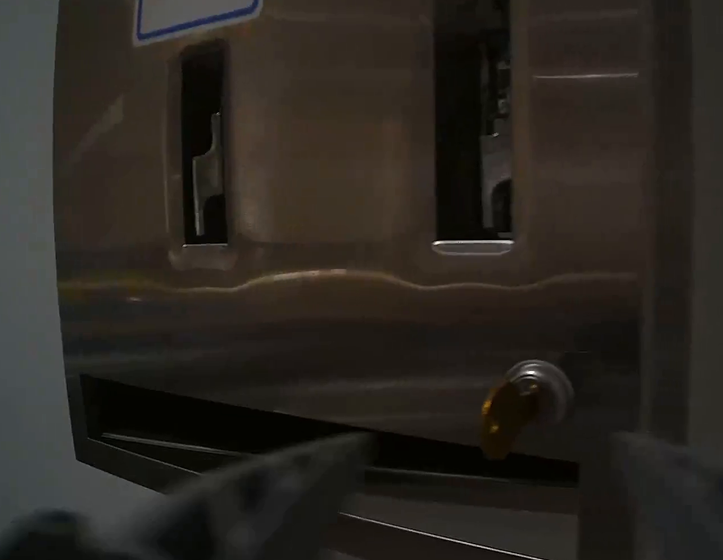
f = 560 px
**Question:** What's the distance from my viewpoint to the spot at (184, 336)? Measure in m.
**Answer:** about 0.276 metres

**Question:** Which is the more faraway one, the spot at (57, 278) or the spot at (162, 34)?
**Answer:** the spot at (57, 278)

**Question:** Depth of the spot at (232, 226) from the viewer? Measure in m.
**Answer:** about 0.257 metres

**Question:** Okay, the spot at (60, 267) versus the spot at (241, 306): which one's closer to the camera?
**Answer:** the spot at (241, 306)

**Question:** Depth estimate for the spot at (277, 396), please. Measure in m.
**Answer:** about 0.254 metres

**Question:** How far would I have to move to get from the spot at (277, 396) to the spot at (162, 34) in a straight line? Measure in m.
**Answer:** about 0.176 metres

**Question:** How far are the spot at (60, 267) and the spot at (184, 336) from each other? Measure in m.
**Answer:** about 0.091 metres

